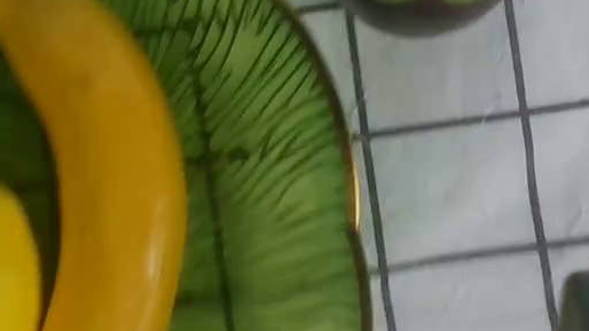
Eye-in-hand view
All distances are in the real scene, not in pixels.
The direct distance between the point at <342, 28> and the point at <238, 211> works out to 63 millimetres.
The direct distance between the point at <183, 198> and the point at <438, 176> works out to 86 millimetres.
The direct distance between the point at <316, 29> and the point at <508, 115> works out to 63 millimetres.
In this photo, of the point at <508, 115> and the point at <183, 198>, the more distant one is the point at <508, 115>.
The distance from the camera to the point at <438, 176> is 313 millimetres.
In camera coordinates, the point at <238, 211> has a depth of 306 millimetres.
